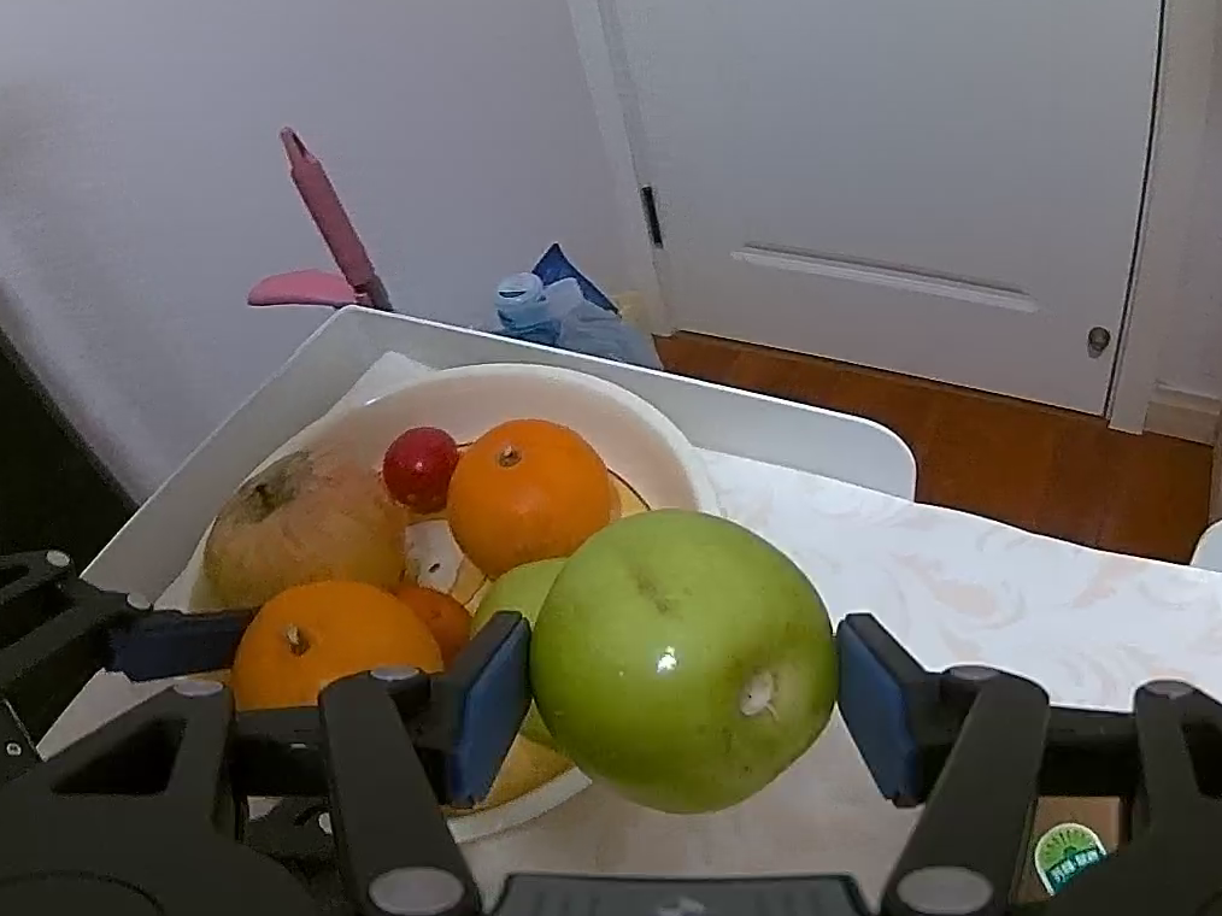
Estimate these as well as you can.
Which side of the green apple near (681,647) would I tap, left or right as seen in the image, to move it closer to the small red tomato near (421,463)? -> right
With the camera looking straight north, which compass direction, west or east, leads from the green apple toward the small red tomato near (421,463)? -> west
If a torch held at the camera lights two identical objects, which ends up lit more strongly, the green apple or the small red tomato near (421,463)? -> the green apple
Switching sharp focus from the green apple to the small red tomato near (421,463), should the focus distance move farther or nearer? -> farther
